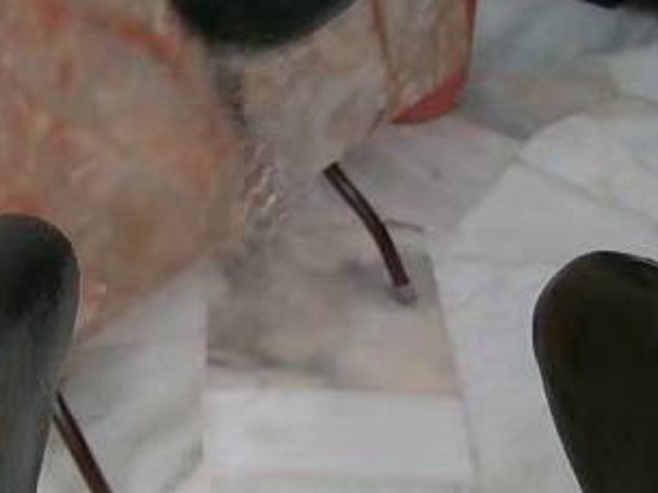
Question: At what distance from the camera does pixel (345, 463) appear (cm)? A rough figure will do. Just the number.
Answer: 99

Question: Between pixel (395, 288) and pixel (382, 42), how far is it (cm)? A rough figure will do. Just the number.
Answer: 32

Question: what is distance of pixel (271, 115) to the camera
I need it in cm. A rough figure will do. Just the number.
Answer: 91

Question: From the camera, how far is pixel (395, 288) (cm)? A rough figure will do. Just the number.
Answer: 113

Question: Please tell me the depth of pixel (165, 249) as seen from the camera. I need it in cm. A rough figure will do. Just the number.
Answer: 88

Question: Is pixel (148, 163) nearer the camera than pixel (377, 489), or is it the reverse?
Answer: pixel (148, 163)

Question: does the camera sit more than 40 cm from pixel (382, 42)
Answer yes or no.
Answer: yes

